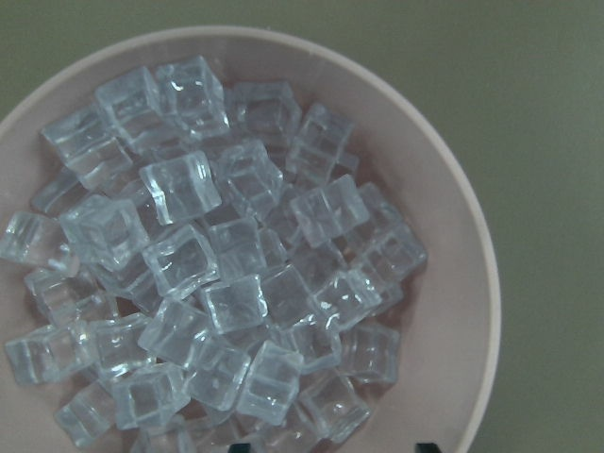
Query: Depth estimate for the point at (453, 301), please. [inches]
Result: 7.0
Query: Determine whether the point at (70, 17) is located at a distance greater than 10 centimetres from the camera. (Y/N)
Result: Y.
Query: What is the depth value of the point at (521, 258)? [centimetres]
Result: 24.7
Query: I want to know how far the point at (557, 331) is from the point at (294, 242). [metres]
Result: 0.166
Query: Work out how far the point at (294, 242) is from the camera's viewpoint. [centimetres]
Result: 19.0
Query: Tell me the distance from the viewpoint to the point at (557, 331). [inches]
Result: 9.7
